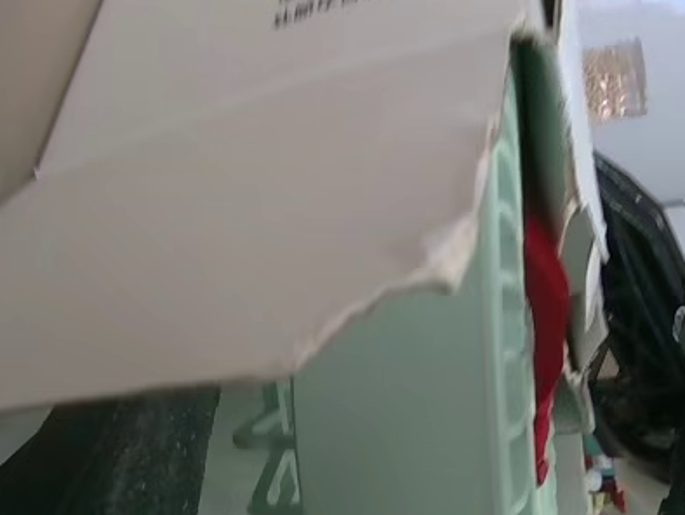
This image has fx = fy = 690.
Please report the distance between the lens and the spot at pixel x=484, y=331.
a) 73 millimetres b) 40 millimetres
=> a)
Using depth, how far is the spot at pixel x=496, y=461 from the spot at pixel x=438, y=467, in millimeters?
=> 7 millimetres.
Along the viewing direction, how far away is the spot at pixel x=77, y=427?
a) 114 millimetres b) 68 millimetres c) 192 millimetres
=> b)
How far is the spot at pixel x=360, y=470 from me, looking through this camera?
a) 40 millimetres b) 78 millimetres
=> b)
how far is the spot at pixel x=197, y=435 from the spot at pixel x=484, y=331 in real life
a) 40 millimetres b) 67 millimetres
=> a)
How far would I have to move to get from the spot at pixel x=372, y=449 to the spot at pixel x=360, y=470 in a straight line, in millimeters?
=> 3 millimetres.
